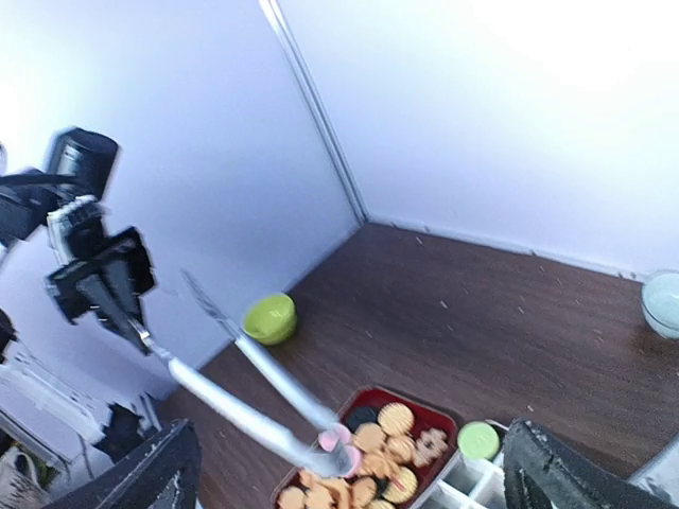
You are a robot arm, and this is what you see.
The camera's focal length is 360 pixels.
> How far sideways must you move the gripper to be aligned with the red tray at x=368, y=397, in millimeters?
Right by 33 mm
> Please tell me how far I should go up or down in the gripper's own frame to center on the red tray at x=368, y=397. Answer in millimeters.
Down by 313 mm
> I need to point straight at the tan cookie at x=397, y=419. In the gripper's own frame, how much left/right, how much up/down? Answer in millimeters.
Right by 69 mm, then down by 304 mm
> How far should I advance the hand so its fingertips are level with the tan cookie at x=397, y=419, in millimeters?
261 mm
